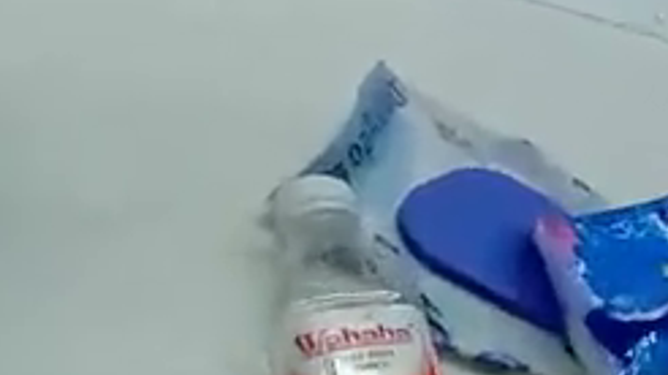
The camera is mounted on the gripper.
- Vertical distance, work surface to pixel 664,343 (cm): 2.3
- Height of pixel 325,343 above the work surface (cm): 5.4
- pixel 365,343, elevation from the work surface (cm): 5.7
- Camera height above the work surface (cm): 21.0
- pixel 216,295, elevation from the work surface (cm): 0.0
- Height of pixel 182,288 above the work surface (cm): 0.0
